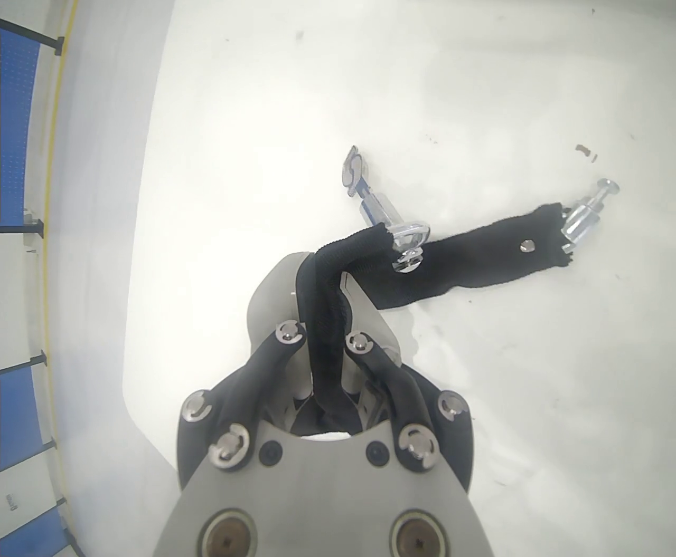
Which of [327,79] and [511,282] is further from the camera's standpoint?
[327,79]

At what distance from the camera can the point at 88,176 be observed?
1577 mm

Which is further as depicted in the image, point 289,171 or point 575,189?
point 289,171

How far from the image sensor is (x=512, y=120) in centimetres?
13.6

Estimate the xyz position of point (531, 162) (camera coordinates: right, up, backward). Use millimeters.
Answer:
(114, 65, -135)

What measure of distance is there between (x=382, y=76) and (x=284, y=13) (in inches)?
4.20

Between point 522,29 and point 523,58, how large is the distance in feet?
0.058

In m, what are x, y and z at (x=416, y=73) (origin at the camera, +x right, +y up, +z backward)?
(0.056, 0.130, -0.154)

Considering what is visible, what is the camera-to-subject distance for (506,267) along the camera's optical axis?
0.137 metres

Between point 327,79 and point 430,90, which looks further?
point 327,79

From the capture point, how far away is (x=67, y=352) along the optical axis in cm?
215.9

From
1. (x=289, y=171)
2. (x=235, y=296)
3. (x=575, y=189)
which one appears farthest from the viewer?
(x=235, y=296)

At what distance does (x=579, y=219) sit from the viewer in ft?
0.391

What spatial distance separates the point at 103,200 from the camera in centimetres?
152.0

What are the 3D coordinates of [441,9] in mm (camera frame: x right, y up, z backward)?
(70, 166, -142)

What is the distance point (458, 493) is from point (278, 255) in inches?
7.67

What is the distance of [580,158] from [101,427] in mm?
3186

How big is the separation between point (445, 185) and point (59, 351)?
348.4cm

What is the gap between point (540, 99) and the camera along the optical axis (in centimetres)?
12.9

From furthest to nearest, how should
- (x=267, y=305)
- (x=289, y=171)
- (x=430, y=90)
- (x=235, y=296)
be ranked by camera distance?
(x=235, y=296) → (x=289, y=171) → (x=430, y=90) → (x=267, y=305)

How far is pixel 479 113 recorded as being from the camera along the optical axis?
0.143 m

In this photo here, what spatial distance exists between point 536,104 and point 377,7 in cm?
12.2

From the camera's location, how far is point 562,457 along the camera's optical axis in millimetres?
142
